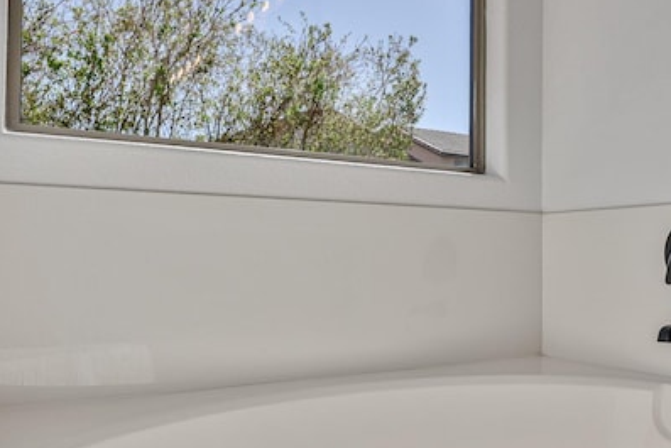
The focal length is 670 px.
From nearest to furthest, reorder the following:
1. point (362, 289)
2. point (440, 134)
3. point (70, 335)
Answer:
point (70, 335)
point (362, 289)
point (440, 134)

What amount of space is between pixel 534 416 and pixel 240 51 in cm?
91

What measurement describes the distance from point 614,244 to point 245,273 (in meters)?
0.77

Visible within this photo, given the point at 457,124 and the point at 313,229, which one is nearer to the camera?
the point at 313,229

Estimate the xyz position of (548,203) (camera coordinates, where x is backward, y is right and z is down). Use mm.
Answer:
(-1557, 510, -49)

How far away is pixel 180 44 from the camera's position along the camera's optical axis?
4.34 ft

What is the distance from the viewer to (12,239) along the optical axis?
109cm

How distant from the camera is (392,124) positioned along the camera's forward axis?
1541 millimetres

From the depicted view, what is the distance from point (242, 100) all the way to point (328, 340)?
0.51 meters

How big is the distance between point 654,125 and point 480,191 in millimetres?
389

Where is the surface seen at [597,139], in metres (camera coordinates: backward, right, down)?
(-1.43, 0.58, -0.19)

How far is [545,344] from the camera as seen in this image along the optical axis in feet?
5.10

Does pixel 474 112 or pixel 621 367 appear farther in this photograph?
pixel 474 112

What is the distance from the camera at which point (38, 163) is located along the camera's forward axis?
3.65 feet

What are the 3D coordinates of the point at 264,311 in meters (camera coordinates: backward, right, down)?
(-1.26, -0.13, 0.16)

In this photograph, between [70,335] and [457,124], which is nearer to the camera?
[70,335]

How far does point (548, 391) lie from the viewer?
3.97 feet

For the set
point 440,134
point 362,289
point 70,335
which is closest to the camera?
point 70,335

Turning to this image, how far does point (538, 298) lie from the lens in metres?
1.56

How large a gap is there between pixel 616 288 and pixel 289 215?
0.70m

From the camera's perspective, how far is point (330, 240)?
4.32 feet

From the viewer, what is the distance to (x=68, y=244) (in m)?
1.12

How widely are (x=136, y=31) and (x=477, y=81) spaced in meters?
0.77
